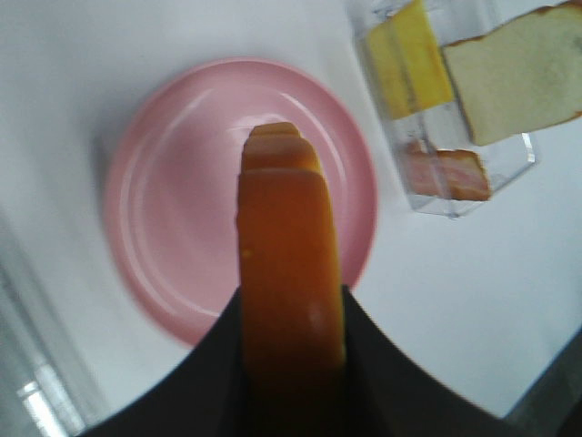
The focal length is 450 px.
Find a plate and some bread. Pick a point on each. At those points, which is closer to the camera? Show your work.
Plate: at (170, 190), depth ≈ 30.9 cm
Bread: at (516, 75), depth ≈ 40.1 cm
Compare the depths: 30.9 < 40.1
Closer: plate
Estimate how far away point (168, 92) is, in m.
0.29
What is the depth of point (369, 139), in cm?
40.4
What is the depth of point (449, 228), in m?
0.45
